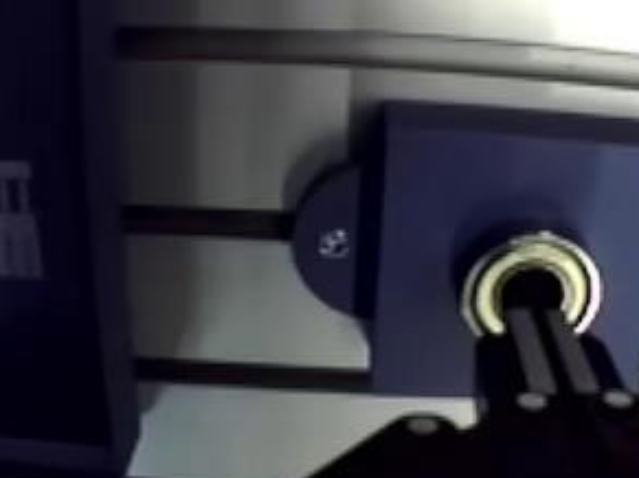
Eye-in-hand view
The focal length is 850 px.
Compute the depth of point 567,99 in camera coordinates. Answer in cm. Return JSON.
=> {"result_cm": 21.1}
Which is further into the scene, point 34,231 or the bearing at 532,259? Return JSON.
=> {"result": "point 34,231"}
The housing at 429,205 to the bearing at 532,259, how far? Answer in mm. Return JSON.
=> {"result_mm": 28}
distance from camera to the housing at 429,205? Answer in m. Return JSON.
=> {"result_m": 0.198}
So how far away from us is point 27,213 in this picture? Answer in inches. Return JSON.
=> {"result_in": 8.9}
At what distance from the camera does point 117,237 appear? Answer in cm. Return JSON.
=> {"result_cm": 22.5}
